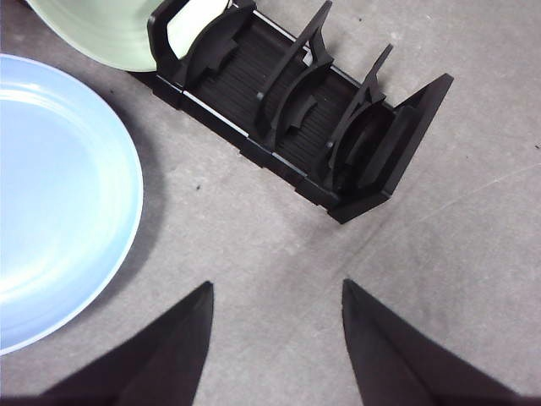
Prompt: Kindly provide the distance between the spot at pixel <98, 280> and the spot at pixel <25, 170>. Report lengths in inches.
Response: roughly 3.9 in

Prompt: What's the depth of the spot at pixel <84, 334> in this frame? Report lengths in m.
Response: 0.254 m or so.

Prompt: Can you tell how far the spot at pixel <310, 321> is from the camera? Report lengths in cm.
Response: About 29.3 cm.

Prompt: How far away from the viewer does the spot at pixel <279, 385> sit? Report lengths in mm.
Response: Its depth is about 275 mm.

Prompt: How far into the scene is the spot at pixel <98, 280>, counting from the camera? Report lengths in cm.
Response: Looks like 24.4 cm.

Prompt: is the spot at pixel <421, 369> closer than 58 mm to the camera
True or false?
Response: False

